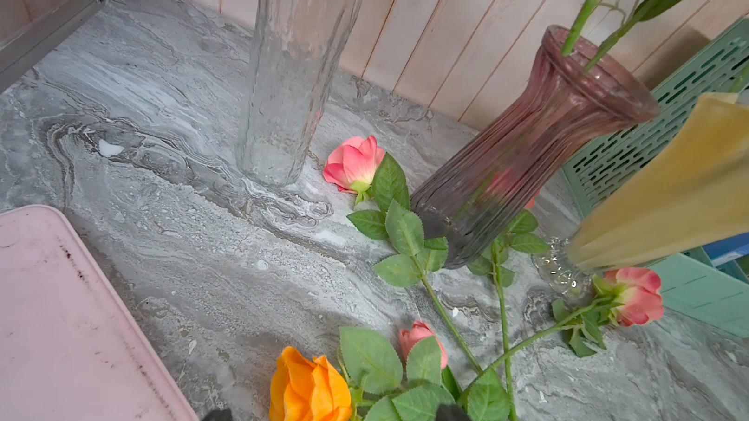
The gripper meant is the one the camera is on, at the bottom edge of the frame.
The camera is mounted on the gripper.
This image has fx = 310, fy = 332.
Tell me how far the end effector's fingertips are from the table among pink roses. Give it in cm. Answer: 20.7 cm
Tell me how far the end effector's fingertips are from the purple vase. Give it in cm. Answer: 25.5 cm
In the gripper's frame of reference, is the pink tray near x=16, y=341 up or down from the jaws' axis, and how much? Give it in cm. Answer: down: 4.2 cm
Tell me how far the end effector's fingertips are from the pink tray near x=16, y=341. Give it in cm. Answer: 20.3 cm
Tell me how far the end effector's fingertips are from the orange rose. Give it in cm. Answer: 11.1 cm
